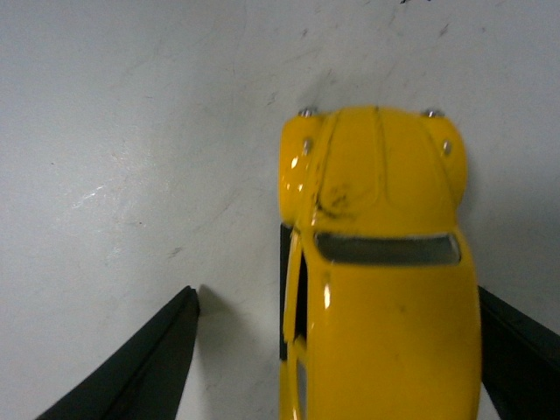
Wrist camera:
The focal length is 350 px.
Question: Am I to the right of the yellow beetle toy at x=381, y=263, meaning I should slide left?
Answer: Nope

